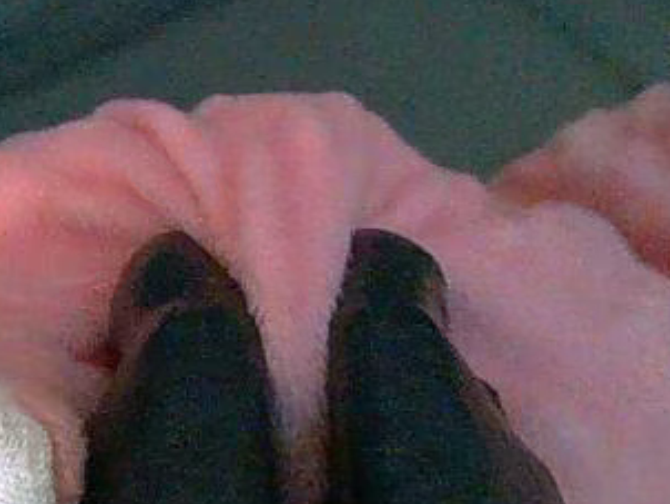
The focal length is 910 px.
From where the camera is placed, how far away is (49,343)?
0.086 meters

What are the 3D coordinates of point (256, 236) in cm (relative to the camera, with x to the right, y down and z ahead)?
(-0.8, -0.2, 9.4)

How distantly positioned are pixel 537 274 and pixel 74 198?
0.190 feet

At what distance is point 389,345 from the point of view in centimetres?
7.2

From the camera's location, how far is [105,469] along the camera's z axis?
6.1 cm

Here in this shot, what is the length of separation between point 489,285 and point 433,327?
0.035 m

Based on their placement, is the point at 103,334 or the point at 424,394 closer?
the point at 424,394

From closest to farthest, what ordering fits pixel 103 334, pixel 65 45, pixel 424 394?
pixel 424 394 → pixel 103 334 → pixel 65 45

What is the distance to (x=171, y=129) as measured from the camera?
11.4 cm

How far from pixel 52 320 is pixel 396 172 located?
5.0 cm

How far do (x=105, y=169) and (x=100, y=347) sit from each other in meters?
0.032

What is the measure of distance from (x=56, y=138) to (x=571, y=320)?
7.0cm

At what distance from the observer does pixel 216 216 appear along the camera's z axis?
0.100 metres

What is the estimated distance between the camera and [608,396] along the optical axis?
0.334 feet

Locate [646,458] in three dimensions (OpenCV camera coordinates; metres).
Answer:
(0.031, 0.021, 0.096)

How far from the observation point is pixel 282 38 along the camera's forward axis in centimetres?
52.9

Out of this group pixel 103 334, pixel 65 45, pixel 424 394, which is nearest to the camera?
pixel 424 394

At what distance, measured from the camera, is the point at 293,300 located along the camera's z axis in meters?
0.084

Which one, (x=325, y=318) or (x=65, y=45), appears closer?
(x=325, y=318)

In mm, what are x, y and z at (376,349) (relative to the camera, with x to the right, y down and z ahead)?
(3, 8, 72)

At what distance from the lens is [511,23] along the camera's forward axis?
21.60 inches

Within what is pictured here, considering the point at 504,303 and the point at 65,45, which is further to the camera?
the point at 65,45
